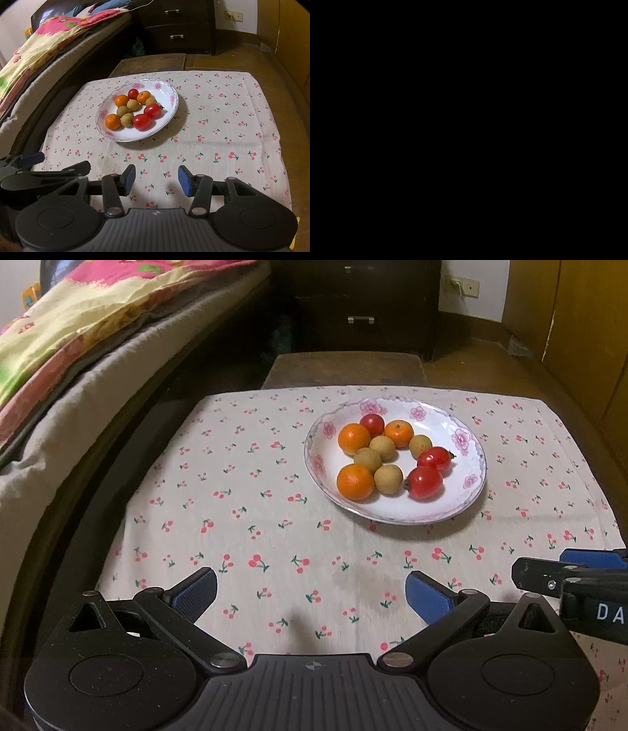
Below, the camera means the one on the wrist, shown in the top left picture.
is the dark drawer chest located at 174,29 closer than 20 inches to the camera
Nope.
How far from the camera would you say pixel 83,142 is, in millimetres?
316
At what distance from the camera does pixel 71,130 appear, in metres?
0.350
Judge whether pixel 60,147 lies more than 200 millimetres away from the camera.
Yep.
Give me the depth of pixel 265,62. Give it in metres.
0.769
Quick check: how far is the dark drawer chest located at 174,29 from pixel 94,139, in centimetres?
93.1
